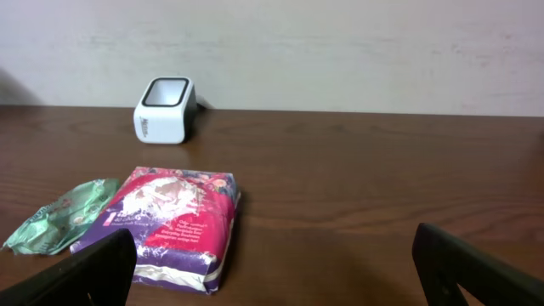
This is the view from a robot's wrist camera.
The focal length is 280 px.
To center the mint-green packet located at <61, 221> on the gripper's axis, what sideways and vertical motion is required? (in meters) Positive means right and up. [-0.22, -0.12]
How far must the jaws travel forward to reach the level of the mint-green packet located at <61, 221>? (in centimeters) 16
